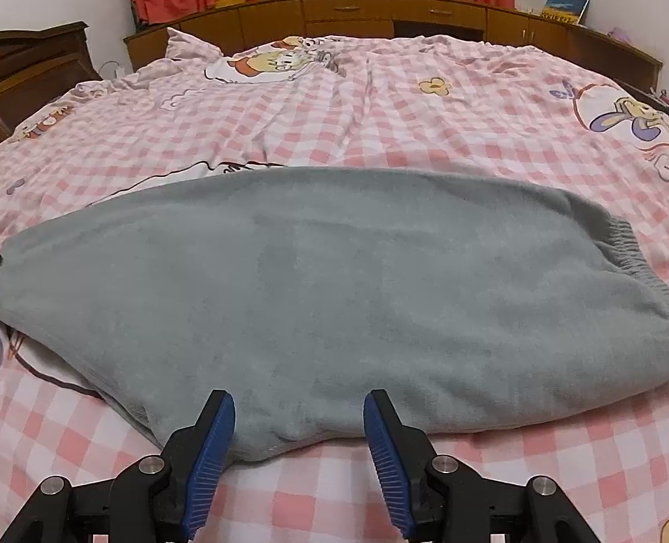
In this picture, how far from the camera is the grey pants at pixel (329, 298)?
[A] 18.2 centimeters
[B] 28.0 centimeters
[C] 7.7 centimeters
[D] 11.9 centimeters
A
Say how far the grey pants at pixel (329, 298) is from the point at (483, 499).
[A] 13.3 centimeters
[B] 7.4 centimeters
A
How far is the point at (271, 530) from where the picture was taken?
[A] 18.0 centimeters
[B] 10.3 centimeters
B
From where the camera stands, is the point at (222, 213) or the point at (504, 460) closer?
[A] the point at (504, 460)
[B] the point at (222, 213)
A
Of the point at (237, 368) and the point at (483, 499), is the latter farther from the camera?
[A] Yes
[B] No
B
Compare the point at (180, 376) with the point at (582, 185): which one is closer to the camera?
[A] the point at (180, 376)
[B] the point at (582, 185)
A
